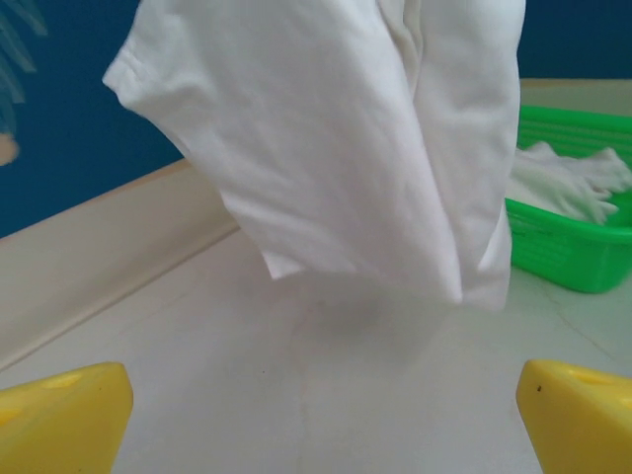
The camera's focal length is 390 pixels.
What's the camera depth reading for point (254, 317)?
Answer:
About 43.7 cm.
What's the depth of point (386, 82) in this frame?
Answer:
About 17.5 cm.
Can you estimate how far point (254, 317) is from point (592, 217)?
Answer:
About 39.1 cm.
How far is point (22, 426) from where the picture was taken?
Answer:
About 6.4 cm.
